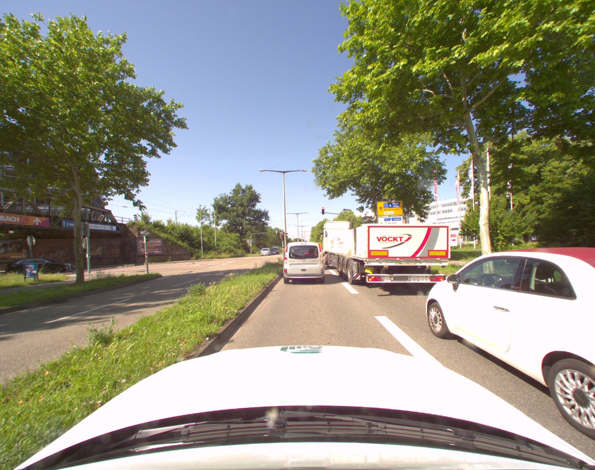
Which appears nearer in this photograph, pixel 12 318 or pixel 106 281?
pixel 12 318

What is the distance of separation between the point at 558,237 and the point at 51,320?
70.7ft

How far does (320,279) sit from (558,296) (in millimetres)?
8782

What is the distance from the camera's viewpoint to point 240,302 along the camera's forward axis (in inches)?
245

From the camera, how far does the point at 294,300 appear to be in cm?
754

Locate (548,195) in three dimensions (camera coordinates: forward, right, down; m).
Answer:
(22.15, 21.12, -3.26)

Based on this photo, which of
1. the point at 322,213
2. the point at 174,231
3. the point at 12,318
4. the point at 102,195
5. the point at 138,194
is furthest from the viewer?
the point at 174,231

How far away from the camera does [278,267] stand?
1695 cm

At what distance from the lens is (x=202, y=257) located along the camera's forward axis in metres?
49.1

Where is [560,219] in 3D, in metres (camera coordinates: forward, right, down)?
(14.06, 14.12, -0.82)

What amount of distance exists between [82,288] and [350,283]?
472 inches

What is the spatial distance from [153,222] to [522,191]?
65.1m

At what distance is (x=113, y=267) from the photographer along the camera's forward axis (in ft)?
110

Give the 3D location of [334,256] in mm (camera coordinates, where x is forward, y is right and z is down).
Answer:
(15408, 2173, 1253)

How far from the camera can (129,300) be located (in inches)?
352

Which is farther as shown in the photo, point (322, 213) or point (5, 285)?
point (322, 213)

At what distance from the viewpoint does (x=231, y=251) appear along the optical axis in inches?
2237

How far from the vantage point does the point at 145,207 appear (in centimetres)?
1781

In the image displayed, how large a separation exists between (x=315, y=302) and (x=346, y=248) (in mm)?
4485

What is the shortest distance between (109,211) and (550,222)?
50.5 metres

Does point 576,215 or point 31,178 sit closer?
point 576,215

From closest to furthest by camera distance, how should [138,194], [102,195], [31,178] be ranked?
[31,178]
[102,195]
[138,194]

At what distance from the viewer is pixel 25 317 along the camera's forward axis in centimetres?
717
